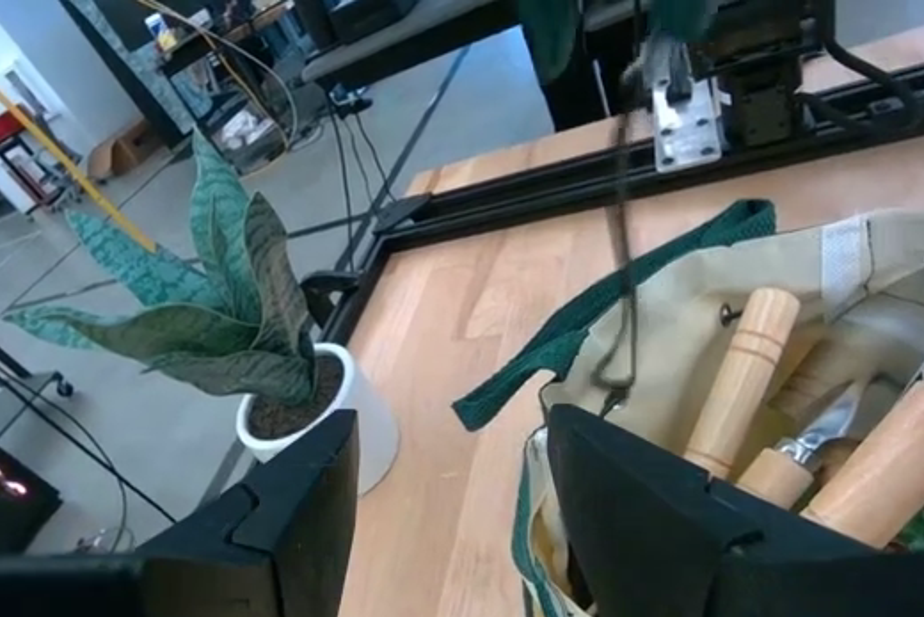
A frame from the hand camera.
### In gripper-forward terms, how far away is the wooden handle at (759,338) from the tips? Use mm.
98mm

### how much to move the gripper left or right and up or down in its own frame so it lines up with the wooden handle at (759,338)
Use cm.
12.2cm to the right and 2.0cm down

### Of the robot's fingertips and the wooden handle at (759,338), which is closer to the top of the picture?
the wooden handle at (759,338)

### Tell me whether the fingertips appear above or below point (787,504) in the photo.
above

